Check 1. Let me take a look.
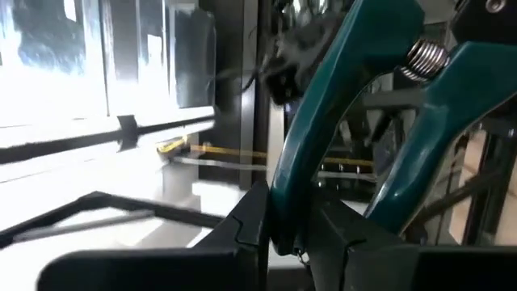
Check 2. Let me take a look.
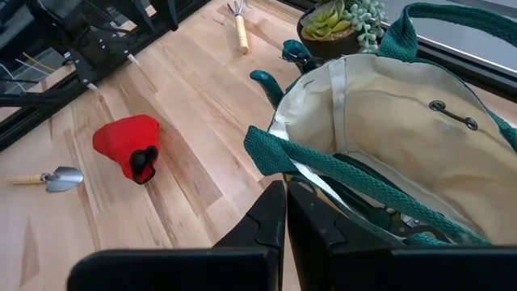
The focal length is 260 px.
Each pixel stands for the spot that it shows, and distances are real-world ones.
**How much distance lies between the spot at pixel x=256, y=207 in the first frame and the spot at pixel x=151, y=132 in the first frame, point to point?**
1.81 m

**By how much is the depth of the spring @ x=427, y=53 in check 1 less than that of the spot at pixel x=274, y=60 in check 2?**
0.37 m

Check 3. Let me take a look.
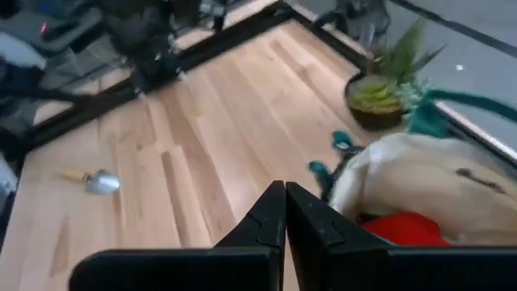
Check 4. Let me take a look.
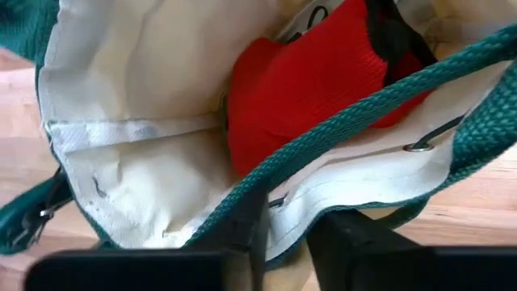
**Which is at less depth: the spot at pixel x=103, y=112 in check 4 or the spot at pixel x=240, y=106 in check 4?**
the spot at pixel x=103, y=112 in check 4

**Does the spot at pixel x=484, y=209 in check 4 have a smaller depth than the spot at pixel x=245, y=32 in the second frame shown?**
yes

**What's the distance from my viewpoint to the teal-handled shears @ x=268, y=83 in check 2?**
0.19 m

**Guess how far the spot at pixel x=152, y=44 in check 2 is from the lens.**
0.60 m

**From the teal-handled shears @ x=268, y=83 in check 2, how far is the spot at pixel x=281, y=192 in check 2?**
0.11 m

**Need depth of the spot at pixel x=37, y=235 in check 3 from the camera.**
0.46 m

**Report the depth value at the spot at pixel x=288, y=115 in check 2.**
0.21 m

